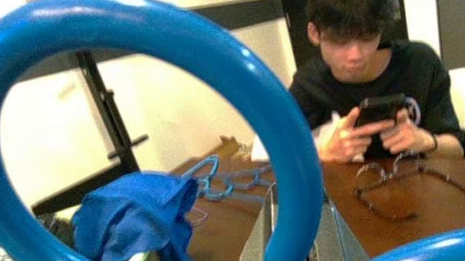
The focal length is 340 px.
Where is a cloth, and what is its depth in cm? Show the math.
Position in the image: (132, 216)
Opposite edges: (75, 214), (190, 231)
Size in the image = sqrt((190 - 75)^2 + (231 - 214)^2) = 116 px
Real size ≈ 14.4 cm
Depth = focal length * real size / size in the image = 340 * 14.4 / 116 = 42.2 cm
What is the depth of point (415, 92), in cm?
77.8
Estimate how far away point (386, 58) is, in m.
0.768
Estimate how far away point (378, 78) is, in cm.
77.9
